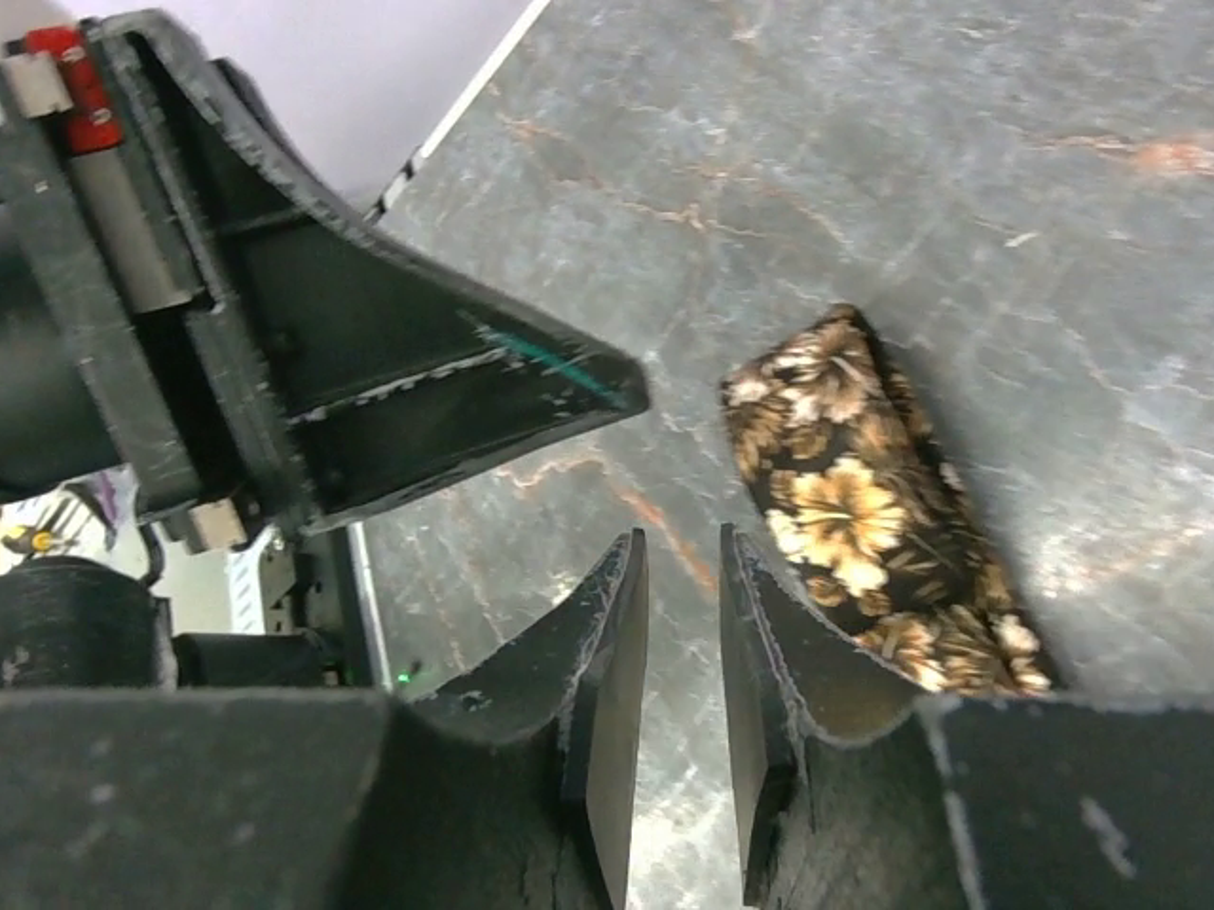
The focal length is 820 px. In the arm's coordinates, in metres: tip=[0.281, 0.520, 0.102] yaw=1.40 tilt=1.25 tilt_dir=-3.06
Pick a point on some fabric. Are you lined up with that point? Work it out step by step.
Fabric: pixel (852, 482)
Where the gripper would land if it went straight down: (823, 581)
Gap right in the image ~ 0.011 m
Gap up in the image ~ 0.021 m
Image right, in the arm's axes = (cos(yaw), sin(yaw)) = (cos(1.40), sin(1.40)) = (0.170, 0.985)
Image up, in the arm's axes = (-sin(yaw), cos(yaw)) = (-0.985, 0.170)
Move = gap right * image right + gap up * image up = 0.011 * (0.170, 0.985) + 0.021 * (-0.985, 0.170) = (-0.019, 0.014) m
Goal = tip + move = (0.281, 0.520) + (-0.019, 0.014) = (0.262, 0.534) m
Distance to move = sqrt((-0.019)**2 + 0.014**2) = 0.024 m
Lined up (within 0.02 m)? 0.024 >= 0.02, so no
